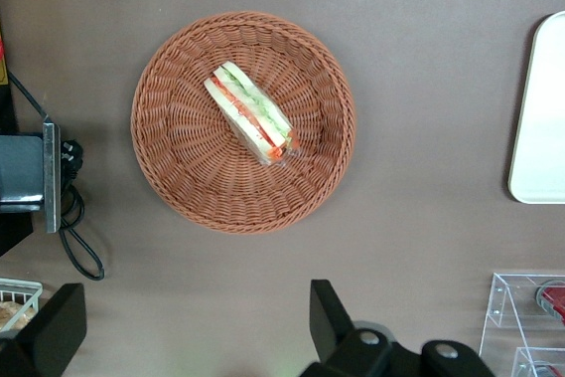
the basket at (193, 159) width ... 29.1 cm.
